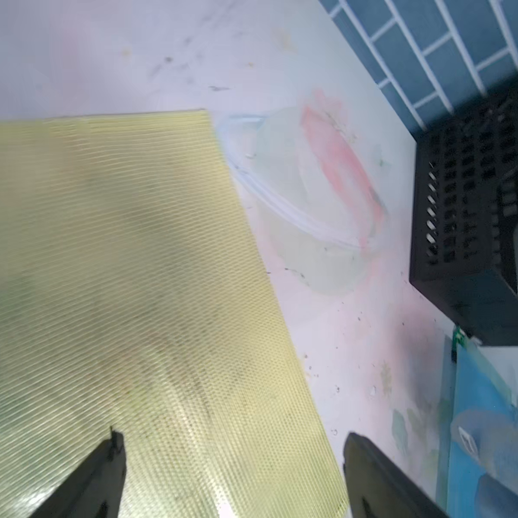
Pointing the fingers straight at the smudgy yellow document bag at pixel (30, 269) calls for a shift of 10.9 centimetres to the left and 2.2 centimetres up.
The along-axis distance from the fingertips to the smudgy yellow document bag at pixel (30, 269) works out to 7.8 centimetres.
